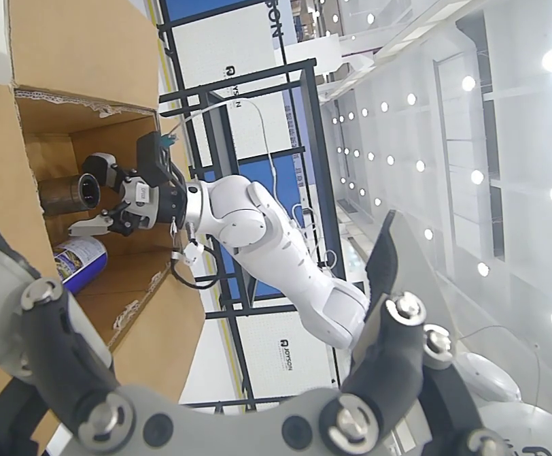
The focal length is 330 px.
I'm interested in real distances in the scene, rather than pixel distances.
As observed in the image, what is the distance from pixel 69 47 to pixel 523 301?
18.717 ft

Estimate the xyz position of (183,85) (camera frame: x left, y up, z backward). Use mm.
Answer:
(889, 1390, -2992)

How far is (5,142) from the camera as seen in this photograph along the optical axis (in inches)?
7.02

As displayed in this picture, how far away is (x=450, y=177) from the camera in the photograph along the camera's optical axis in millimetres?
5168

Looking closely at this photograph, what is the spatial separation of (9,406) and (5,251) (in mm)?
41

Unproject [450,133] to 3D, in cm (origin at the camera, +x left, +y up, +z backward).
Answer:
(-252.5, 137.9, -493.5)

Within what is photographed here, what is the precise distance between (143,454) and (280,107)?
3.262 metres

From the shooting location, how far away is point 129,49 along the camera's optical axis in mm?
357

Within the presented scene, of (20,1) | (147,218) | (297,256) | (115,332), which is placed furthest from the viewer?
(297,256)

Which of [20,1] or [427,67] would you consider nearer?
[20,1]

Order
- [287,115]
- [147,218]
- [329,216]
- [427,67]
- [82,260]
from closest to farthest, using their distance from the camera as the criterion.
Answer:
[82,260]
[147,218]
[329,216]
[287,115]
[427,67]

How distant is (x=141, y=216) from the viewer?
1.404 feet

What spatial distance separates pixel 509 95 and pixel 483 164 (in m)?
0.926

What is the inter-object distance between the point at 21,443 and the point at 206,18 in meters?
3.467

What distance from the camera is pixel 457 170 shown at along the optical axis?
5007mm

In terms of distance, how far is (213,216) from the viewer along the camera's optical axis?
1.529 feet

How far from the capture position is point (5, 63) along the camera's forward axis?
14.02 inches

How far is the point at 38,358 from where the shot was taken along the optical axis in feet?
0.224

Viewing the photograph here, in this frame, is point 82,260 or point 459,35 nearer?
point 82,260

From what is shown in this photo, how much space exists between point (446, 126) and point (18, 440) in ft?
18.802

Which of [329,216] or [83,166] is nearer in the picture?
[83,166]

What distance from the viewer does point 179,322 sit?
444mm

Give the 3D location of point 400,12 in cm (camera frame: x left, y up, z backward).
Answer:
(-178.3, 303.8, -454.8)
